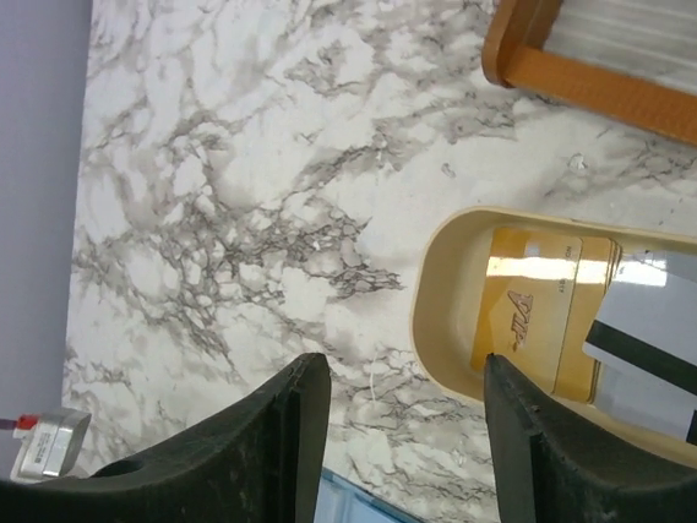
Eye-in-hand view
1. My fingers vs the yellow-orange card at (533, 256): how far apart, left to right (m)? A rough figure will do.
Looks like 0.07 m to the right.
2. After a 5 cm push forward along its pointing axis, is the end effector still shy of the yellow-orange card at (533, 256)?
yep
